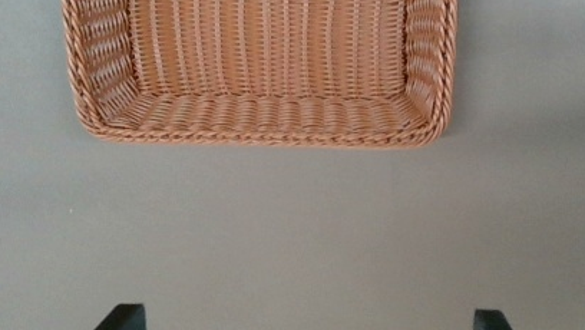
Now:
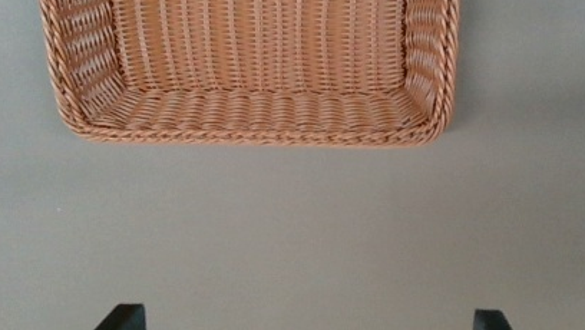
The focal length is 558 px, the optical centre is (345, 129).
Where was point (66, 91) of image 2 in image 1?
[84, 93]
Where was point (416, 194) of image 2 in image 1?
[416, 196]
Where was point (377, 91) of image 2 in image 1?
[379, 96]
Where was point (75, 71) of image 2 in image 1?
[93, 74]
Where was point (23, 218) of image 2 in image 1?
[37, 219]
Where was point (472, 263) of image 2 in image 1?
[470, 264]
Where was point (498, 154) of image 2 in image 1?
[494, 157]
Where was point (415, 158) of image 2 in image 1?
[415, 161]
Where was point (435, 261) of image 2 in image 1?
[434, 263]
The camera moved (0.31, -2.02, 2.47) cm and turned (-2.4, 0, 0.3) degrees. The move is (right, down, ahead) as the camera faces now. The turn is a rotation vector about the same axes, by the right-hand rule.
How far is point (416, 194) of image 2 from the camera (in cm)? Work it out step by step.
Same point in image 1: (416, 196)
Lens distortion: small
Without the rotation = (416, 196) rotated by (2.4, 0, -0.3) degrees = (416, 172)
Disparity in y = 172 - 194 = -22 px
Pixels from centre = 172 - 129 = 43 px
Depth = (focal length * move down - pixels from centre * move ahead) / disparity = (558 * (-2.02) - 43 * 2.47) / (-22) = (-1127.16 - 106.21) / (-22) = -1233.37 / (-22) = 56.1 cm
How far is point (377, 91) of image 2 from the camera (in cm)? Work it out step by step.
Same point in image 1: (379, 96)
Lens distortion: small
Without the rotation = (379, 96) rotated by (2.4, 0, -0.3) degrees = (379, 72)
Disparity in y = 72 - 91 = -19 px
Pixels from centre = 72 - 129 = -57 px
Depth = (focal length * move down - pixels from centre * move ahead) / disparity = (558 * (-2.02) - (-57) * 2.47) / (-19) = (-1127.16 - (-140.79)) / (-19) = -986.37 / (-19) = 51.9 cm
